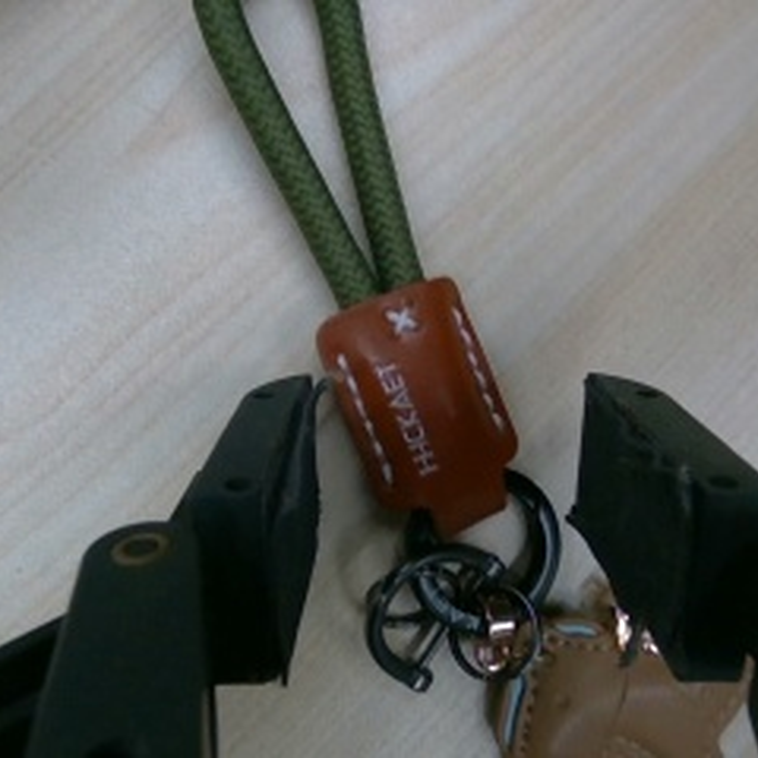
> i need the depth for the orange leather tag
10.3 cm
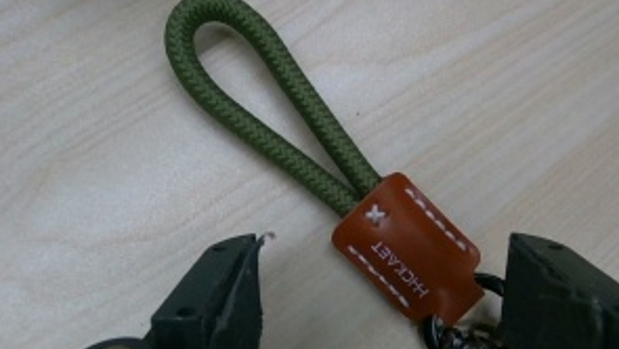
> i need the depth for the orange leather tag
11.2 cm
